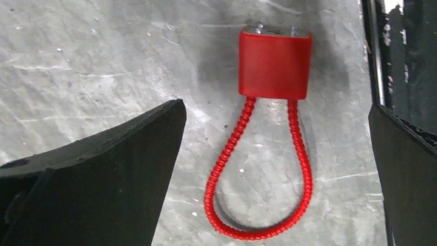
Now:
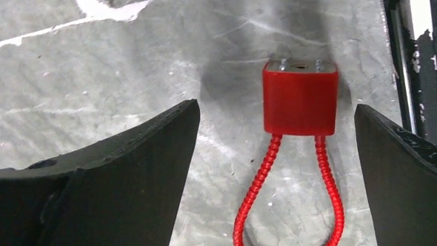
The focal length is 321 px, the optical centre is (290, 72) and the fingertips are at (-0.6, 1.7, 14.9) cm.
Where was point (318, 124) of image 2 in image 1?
[291, 89]
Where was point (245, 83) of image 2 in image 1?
[222, 47]
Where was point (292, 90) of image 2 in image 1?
[267, 55]
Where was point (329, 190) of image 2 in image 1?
[299, 159]
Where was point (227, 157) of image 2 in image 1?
[201, 121]
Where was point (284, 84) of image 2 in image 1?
[259, 49]
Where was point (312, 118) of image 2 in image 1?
[285, 83]
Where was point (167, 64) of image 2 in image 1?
[145, 25]
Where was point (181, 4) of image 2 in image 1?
out of view
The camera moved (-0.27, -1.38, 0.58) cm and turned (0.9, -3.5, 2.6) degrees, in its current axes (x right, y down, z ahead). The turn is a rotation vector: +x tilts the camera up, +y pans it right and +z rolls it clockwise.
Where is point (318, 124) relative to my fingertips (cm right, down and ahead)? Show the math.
In image 1: (291, 89)
Lens distortion: small
With the camera's turn undone = (291, 89) rotated by (-0.9, 3.5, -2.6) degrees = (312, 94)
Disparity in y = 94 − 124 = -30 px
Pixels from centre = 94 − 72 = 22 px
Depth = (focal length × move down − pixels from centre × move ahead) ÷ disparity = (321 × (-1.38) − 22 × 0.58) ÷ (-30) = (-442.98 − 12.76) ÷ (-30) = -455.74 ÷ (-30) = 15.2 cm
Right of the camera = (x − centre x) × depth ÷ focal length = (318 − 290) × 15.2 ÷ 321 = 1.3 cm
Down from the camera = (y − centre y) × depth ÷ focal length = (124 − 72) × 15.2 ÷ 321 = 2.5 cm
From the fingertips = (right, down, depth) − fingertips = (1.3, 2.5, 15.2) − (-0.6, 1.7, 14.9) = (1.9, 0.8, 0.3) cm
If I closed now, would that point be between the fingertips? yes
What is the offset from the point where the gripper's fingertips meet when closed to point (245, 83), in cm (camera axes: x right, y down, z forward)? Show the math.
In image 1: (222, 47)
Lens distortion: small
With the camera's turn undone = (222, 47) rotated by (-0.9, 3.5, -2.6) degrees = (241, 55)
Disparity in y = 55 − 83 = -28 px
Pixels from centre = 55 − 72 = -17 px
Depth = (focal length × move down − pixels from centre × move ahead) ÷ disparity = (321 × (-1.38) − (-17) × 0.58) ÷ (-28) = (-442.98 − (-9.86)) ÷ (-28) = -433.12 ÷ (-28) = 15.5 cm
Right of the camera = (x − centre x) × depth ÷ focal length = (245 − 290) × 15.5 ÷ 321 = -2.2 cm
Down from the camera = (y − centre y) × depth ÷ focal length = (83 − 72) × 15.5 ÷ 321 = 0.5 cm
From the fingertips = (right, down, depth) − fingertips = (-2.2, 0.5, 15.5) − (-0.6, 1.7, 14.9) = (-1.6, -1.2, 0.6) cm
If I closed now, would that point be between the fingertips? maybe
